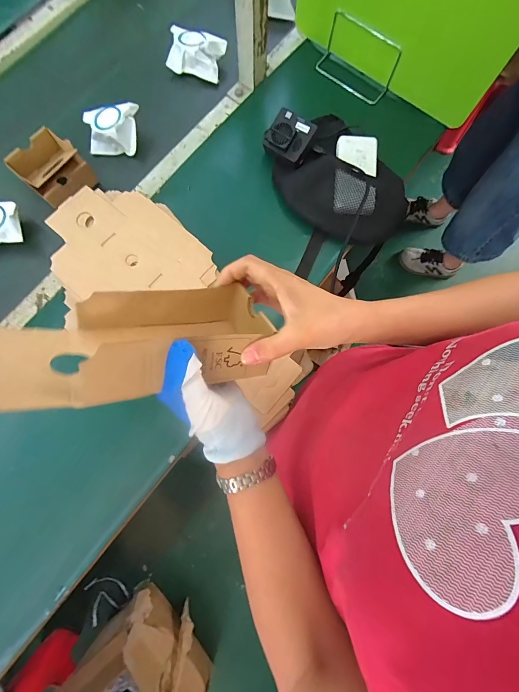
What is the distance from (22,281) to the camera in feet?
1.990

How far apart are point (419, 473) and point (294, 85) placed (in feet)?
2.559

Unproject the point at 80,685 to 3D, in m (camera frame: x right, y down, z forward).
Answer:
(-0.486, 0.919, 0.863)

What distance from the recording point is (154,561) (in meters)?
1.176

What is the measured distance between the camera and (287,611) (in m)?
0.271

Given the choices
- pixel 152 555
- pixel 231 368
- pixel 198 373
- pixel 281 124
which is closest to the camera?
pixel 198 373

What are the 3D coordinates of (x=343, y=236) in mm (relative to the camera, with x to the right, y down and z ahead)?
(155, -200, 583)

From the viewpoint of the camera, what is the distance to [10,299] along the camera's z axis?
601 millimetres

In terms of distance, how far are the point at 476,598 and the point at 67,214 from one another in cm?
65.3

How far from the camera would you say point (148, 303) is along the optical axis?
300 mm

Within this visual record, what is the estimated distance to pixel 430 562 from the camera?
16.4 centimetres

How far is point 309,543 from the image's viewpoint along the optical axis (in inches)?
11.96

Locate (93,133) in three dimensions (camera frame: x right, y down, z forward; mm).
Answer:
(-318, -407, 609)

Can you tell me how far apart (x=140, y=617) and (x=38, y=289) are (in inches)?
38.67

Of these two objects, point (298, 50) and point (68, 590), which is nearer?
point (68, 590)

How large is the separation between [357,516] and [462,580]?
0.249 ft

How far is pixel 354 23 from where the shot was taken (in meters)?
0.597

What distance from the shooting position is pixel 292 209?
58.0 cm

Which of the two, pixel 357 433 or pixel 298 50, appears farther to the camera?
pixel 298 50

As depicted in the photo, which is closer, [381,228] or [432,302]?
[432,302]

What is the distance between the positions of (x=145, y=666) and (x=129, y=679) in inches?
2.12

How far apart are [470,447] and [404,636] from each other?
104mm

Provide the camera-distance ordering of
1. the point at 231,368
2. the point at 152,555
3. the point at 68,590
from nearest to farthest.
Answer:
1. the point at 231,368
2. the point at 68,590
3. the point at 152,555
